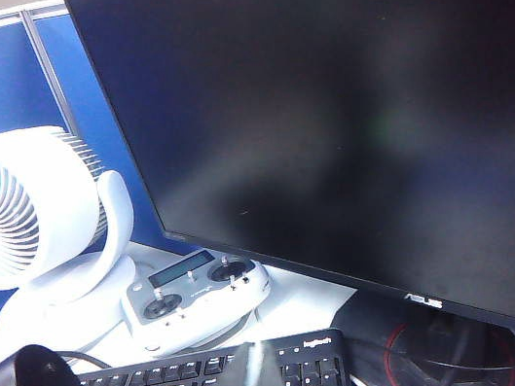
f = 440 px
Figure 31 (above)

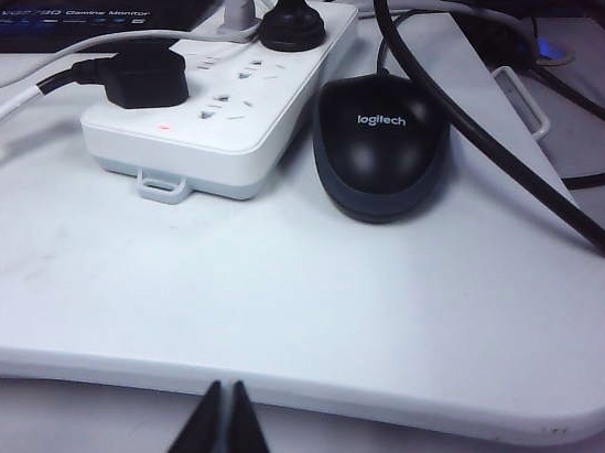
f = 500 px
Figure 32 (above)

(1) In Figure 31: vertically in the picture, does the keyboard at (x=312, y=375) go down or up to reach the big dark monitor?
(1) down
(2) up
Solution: 2
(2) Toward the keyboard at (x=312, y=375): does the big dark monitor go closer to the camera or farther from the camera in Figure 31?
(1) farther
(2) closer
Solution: 1
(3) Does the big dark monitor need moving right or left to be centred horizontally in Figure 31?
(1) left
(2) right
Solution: 1
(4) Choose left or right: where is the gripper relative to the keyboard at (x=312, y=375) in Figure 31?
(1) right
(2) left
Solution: 2
